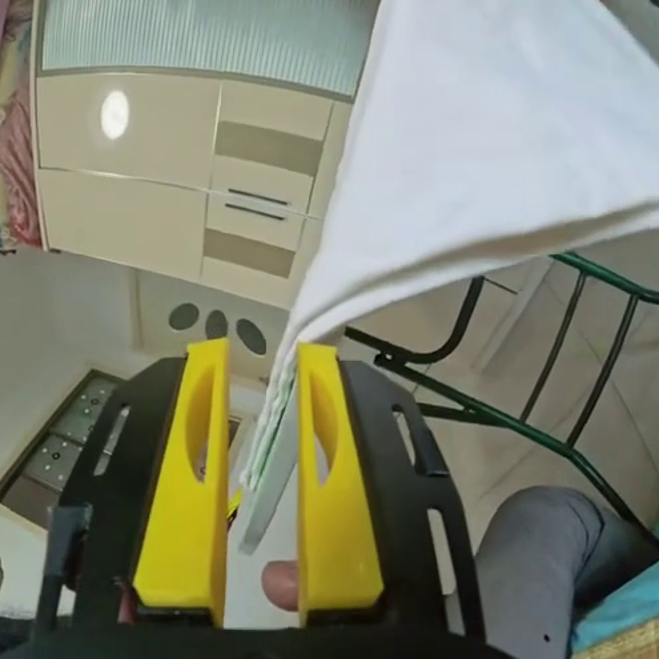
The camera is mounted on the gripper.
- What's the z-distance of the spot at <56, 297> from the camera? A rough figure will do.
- 294 cm
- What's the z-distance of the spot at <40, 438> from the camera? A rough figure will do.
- 246 cm
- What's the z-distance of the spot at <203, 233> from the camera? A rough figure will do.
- 182 cm
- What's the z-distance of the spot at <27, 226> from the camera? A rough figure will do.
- 181 cm
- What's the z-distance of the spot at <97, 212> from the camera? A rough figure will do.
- 177 cm
